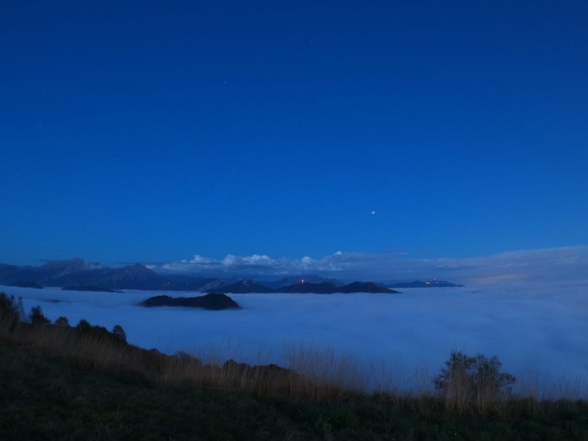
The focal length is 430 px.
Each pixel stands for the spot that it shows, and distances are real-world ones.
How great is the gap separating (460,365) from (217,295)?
59192 millimetres

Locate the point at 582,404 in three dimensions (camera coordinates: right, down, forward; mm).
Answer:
(6245, 4010, 9129)

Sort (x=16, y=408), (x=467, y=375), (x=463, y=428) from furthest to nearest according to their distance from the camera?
(x=467, y=375), (x=463, y=428), (x=16, y=408)

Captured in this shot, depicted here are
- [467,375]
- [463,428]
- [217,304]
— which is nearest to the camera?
[463,428]

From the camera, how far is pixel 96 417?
5300 millimetres

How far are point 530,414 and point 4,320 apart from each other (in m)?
13.6

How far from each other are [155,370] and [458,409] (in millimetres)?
7533

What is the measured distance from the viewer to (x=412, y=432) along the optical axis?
6.36 meters

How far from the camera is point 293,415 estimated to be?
7.05m

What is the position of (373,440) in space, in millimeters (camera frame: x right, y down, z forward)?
(1142, 3181, 6045)

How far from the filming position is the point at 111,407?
601 centimetres

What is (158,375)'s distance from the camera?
384 inches

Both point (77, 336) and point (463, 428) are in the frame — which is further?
point (77, 336)

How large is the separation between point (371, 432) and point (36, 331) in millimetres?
10012

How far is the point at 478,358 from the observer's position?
15.0m

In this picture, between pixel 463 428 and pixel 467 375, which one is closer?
pixel 463 428

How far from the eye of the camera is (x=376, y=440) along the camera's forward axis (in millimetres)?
6022

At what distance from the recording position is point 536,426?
7228 mm

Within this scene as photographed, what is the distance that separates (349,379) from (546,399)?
14.2ft

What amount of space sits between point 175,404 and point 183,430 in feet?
4.10

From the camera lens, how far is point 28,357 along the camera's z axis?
8013 millimetres

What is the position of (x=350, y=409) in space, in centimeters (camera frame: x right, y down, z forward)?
(99, 333, 737)

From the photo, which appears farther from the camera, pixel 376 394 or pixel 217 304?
pixel 217 304
